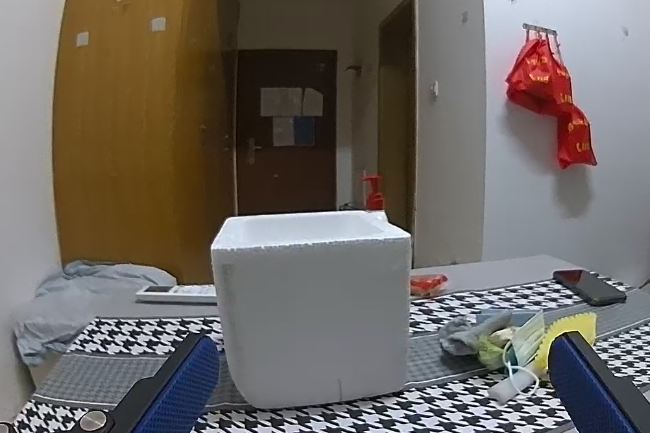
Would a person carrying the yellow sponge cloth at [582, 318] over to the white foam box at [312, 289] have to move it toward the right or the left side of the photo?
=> left
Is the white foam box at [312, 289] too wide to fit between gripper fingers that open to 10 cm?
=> Yes.
